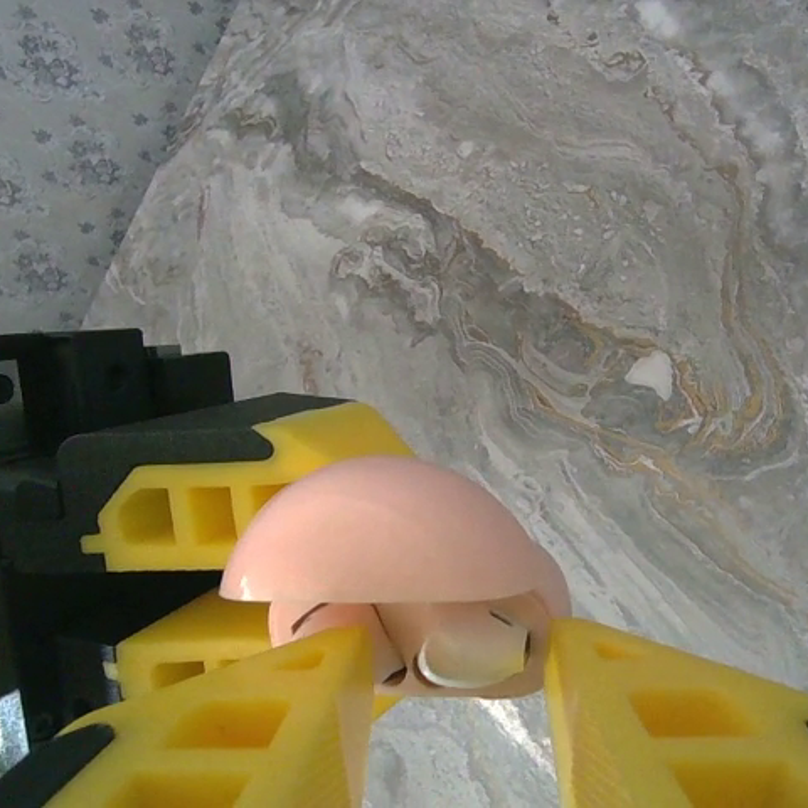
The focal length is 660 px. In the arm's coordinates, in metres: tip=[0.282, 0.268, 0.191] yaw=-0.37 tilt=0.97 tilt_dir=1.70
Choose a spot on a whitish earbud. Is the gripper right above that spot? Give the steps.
Whitish earbud: pixel (477, 650)
Going straight down, the gripper lands at: (459, 653)
Gap right in the picture ~ 0.002 m
Gap up in the picture ~ 0.000 m
Picture right, in the arm's axes = (cos(yaw), sin(yaw)) = (cos(-0.37), sin(-0.37)) = (0.932, -0.362)
Picture up, in the arm's axes = (-sin(yaw), cos(yaw)) = (0.362, 0.932)
Move = gap right * picture right + gap up * picture up = 0.002 * (0.932, -0.362) + 0.000 * (0.362, 0.932) = (0.002, -0.001) m
New position = tip + move = (0.282, 0.268) + (0.002, -0.001) = (0.284, 0.267) m
Length of the move = sqrt(0.002**2 + (-0.001)**2) = 0.002 m
Lined up (within 0.02 m)? 0.002 < 0.02, so yes
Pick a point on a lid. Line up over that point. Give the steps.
Lid: pixel (393, 539)
Going straight down, the gripper lands at: (459, 653)
Gap right in the picture ~ 0.003 m
Gap up in the picture ~ 0.013 m
Picture right, in the arm's axes = (cos(yaw), sin(yaw)) = (cos(-0.37), sin(-0.37)) = (0.932, -0.362)
Picture up, in the arm's axes = (-sin(yaw), cos(yaw)) = (0.362, 0.932)
Move = gap right * picture right + gap up * picture up = 0.003 * (0.932, -0.362) + 0.013 * (0.362, 0.932) = (0.008, 0.011) m
New position = tip + move = (0.282, 0.268) + (0.008, 0.011) = (0.290, 0.279) m
Length of the move = sqrt(0.008**2 + 0.011**2) = 0.014 m
Lined up before moving (within 0.02 m)? 0.014 < 0.02, so yes
